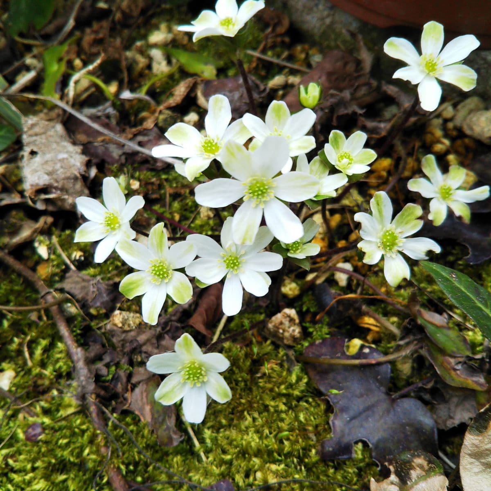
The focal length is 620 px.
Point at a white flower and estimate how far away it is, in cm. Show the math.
Position in the image: (259, 190)
Opposite edges: (221, 164), (301, 224)
Size in the image = sqrt((301 - 221)^2 + (224 - 164)^2) = 100 px
Physical size: about 2.1 cm
Depth = focal length * physical size / size in the image = 620 * 2.1 / 100 = 13.0 cm
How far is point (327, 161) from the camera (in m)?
0.146
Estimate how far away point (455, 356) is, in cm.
15.2
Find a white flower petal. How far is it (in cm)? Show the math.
Position in the image: (219, 192)
Opposite edges: (194, 196), (244, 188)
Size in the image = sqrt((244 - 194)^2 + (196 - 188)^2) = 51 px
Physical size: about 1.1 cm
Depth = focal length * physical size / size in the image = 620 * 1.1 / 51 = 13.4 cm
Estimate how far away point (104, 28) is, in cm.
22.1
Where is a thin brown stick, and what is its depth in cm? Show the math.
Position in the image: (361, 361)
Opposite edges: (299, 361), (422, 345)
Size in the image = sqrt((422 - 299)^2 + (361 - 345)^2) = 124 px
Physical size: about 3.2 cm
Depth = focal length * physical size / size in the image = 620 * 3.2 / 124 = 16.0 cm
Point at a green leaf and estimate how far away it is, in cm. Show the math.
Position in the image: (53, 68)
Opposite edges: (48, 96), (57, 46)
Size in the image = sqrt((57 - 48)^2 + (96 - 46)^2) = 51 px
Physical size: about 1.7 cm
Depth = focal length * physical size / size in the image = 620 * 1.7 / 51 = 20.7 cm
